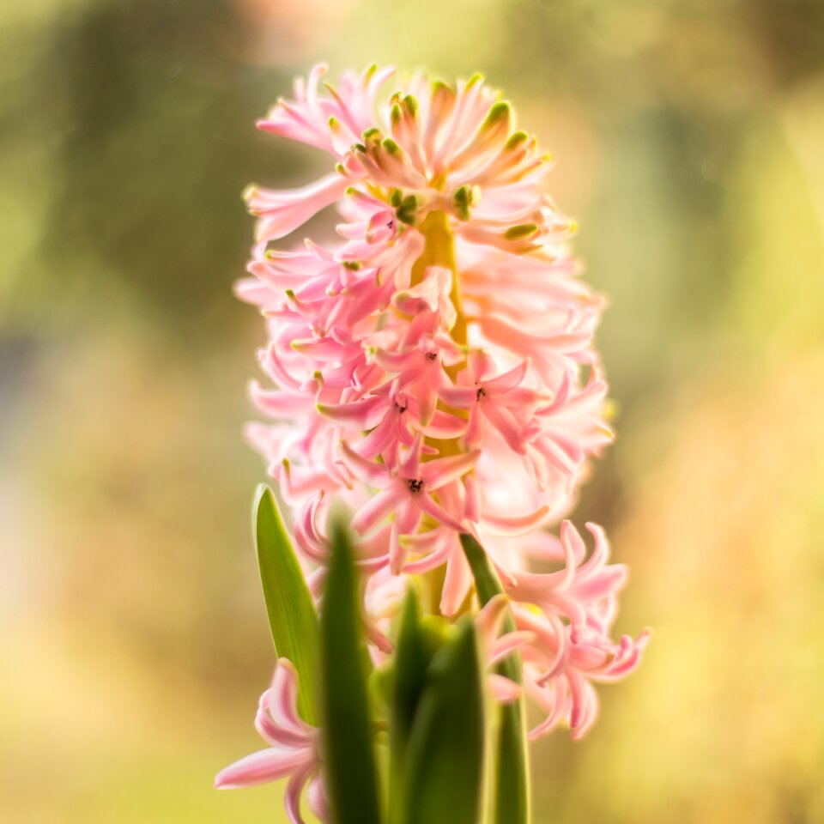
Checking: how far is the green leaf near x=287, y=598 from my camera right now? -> 282 mm
